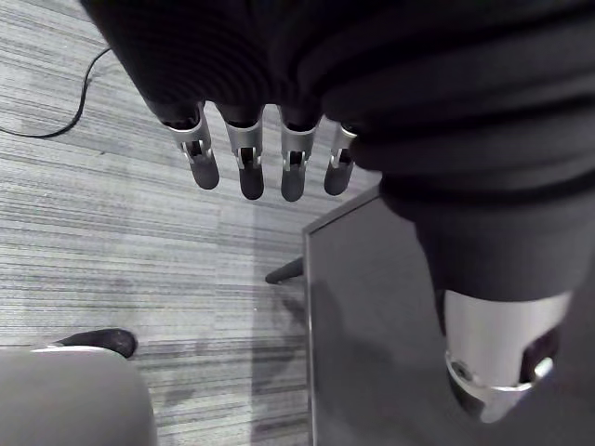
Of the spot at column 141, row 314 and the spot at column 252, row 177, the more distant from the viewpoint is the spot at column 141, row 314.
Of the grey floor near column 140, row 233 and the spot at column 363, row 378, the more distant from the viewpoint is the grey floor near column 140, row 233.
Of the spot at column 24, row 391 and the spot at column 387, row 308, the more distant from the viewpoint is the spot at column 387, row 308.
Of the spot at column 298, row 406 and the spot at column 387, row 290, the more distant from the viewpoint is the spot at column 298, row 406.
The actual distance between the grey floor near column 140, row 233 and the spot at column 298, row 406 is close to 0.550 m.
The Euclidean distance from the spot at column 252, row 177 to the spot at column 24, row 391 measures 0.183 m.
